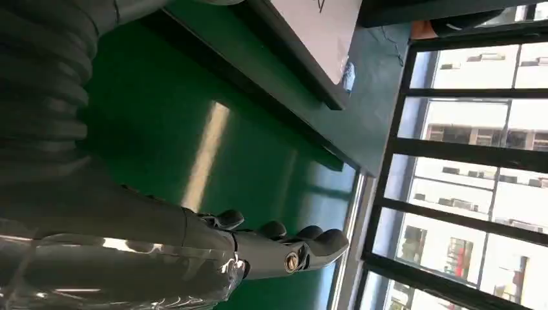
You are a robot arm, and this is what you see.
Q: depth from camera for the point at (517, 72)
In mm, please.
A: Roughly 2375 mm from the viewpoint.
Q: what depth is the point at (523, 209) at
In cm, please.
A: Estimated at 206.5 cm.
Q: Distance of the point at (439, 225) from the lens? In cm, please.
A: I'd estimate 229.6 cm.
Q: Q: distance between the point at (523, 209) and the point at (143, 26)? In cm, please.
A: Just about 272.4 cm.
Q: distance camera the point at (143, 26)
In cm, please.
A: Close to 27.8 cm.
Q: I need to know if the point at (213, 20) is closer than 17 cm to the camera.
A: No
